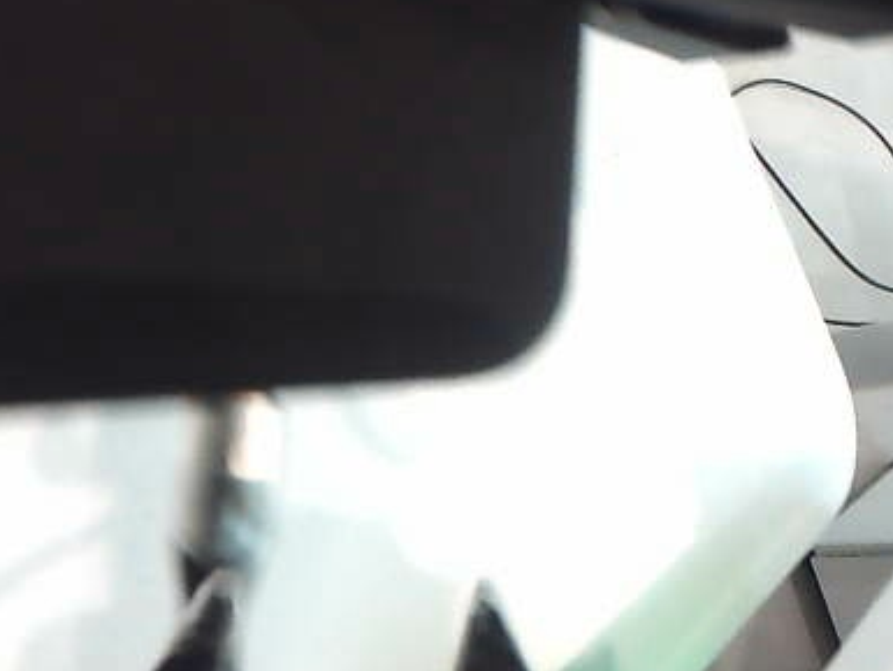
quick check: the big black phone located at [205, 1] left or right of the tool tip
left
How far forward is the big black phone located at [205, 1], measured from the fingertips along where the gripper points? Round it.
4cm
